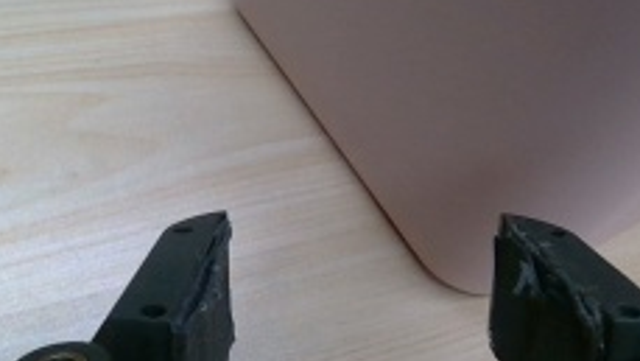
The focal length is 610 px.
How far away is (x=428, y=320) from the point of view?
0.528 ft

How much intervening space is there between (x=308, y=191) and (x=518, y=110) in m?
0.07

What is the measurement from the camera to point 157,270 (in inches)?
3.29

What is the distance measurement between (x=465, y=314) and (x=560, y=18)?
3.33 inches

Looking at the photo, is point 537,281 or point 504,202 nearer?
point 537,281

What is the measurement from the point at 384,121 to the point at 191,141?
0.06 metres

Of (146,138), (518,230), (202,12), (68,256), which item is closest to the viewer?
(518,230)

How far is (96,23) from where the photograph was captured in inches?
8.06

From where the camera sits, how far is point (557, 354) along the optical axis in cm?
8.1

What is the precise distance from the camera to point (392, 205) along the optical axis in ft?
0.57

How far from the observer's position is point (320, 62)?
18.1cm

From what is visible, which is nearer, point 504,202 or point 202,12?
point 504,202

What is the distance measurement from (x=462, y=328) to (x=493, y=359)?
0.01 meters

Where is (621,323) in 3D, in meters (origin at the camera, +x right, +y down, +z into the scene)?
(0.036, 0.017, 0.072)

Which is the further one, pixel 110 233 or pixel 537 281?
pixel 110 233

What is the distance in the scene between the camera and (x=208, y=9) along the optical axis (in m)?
0.22

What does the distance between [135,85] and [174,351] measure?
0.450ft

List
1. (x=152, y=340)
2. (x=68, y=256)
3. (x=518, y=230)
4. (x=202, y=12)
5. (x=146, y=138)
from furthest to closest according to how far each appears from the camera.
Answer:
(x=202, y=12) > (x=146, y=138) > (x=68, y=256) > (x=518, y=230) > (x=152, y=340)

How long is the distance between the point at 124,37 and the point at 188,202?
0.07 meters

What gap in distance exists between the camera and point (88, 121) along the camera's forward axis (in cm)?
18.1

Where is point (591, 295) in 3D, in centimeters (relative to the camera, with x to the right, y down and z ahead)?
(3.5, 1.5, 7.8)

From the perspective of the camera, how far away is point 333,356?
0.493 feet

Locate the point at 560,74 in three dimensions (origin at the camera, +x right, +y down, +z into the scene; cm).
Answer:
(4.4, -1.9, 11.4)
